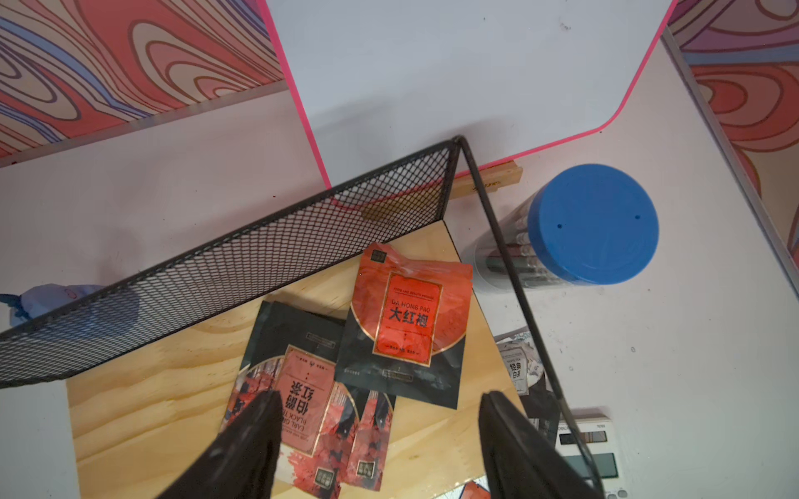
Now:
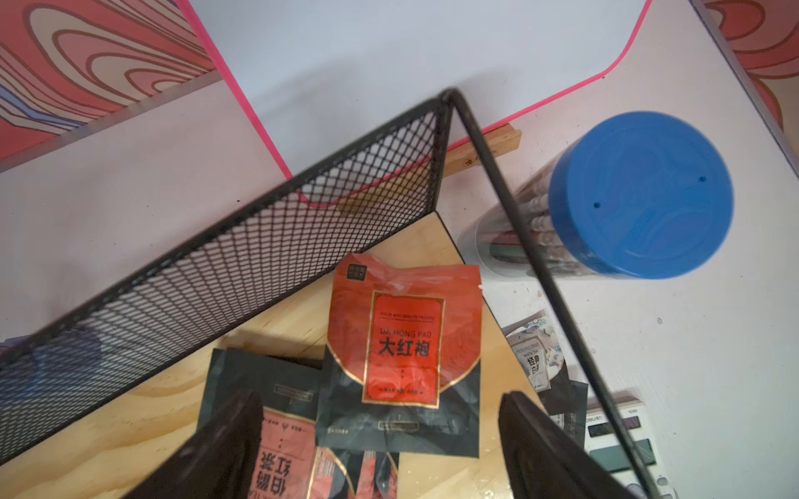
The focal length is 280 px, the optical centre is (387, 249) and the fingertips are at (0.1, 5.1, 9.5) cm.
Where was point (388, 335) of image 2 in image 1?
[398, 305]
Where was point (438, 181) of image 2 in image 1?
[446, 199]
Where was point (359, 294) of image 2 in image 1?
[379, 272]
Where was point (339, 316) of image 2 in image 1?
[362, 286]
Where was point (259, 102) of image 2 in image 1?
[314, 120]
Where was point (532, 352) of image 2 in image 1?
[515, 359]
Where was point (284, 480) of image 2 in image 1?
[307, 403]
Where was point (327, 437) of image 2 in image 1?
[343, 375]
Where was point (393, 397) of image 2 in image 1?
[396, 353]
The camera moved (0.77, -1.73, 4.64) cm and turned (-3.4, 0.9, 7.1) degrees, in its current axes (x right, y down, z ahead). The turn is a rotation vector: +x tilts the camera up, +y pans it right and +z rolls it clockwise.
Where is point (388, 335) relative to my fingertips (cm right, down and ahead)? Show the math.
In image 1: (398, 305)
Lens distortion: small
Corrected for the turn = (398, 305) rotated by (3.4, -0.9, -7.1) degrees = (399, 286)
Parallax in y = 286 - 335 = -49 px
Pixels from centre = 286 - 249 = 37 px
Depth = (focal length · move down - pixels from centre · move ahead) / parallax = (280 · (-1.73) - 37 · 4.64) / (-49) = (-484.4 - 171.68) / (-49) = -656.08 / (-49) = 13.4 cm
Right of the camera ≈ 0.1 cm
Down from the camera ≈ 3.8 cm
Offset = (right, down, depth) - fingertips = (0.1, 3.8, 13.4) - (0.1, 5.1, 9.5) = (0.0, -1.3, 3.9) cm
Would the fingertips close on that exact spot? no
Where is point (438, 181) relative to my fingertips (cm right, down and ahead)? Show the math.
In image 1: (446, 199)
Lens distortion: small
Corrected for the turn = (446, 199) rotated by (3.4, -0.9, -7.1) degrees = (434, 175)
Parallax in y = 175 - 181 = -6 px, too small to triangulate
Depth ≈ 13.1 cm
Right of the camera ≈ 2.4 cm
Down from the camera ≈ -3.0 cm
Offset = (right, down, depth) - fingertips = (2.4, -3.0, 13.1) - (0.1, 5.1, 9.5) = (2.3, -8.1, 3.6) cm
Would the fingertips close on that exact spot? no
